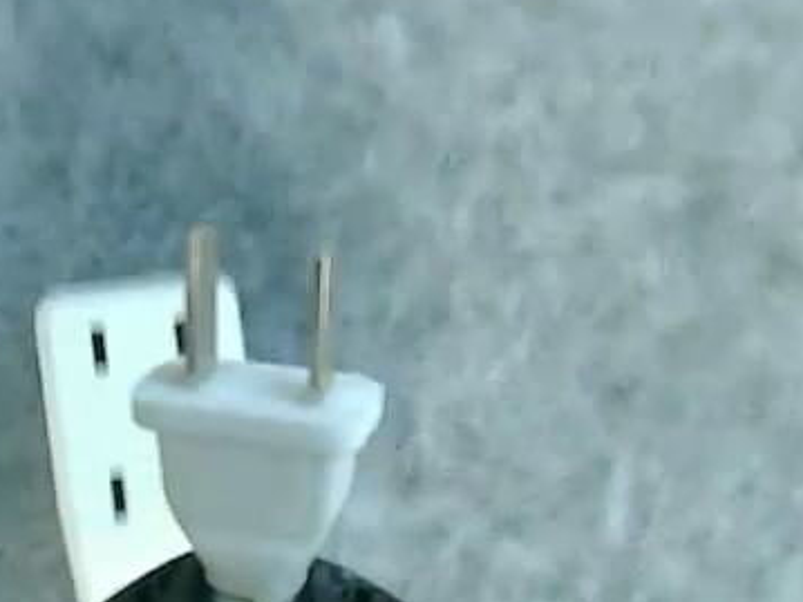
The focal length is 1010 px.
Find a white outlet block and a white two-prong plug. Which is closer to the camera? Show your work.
White outlet block: at (110, 332), depth: about 14.6 cm
White two-prong plug: at (258, 439), depth: about 10.5 cm
Compare the depths: 10.5 < 14.6
Closer: white two-prong plug
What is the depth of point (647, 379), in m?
0.169
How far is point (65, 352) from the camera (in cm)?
14.4
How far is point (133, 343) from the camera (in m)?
0.146
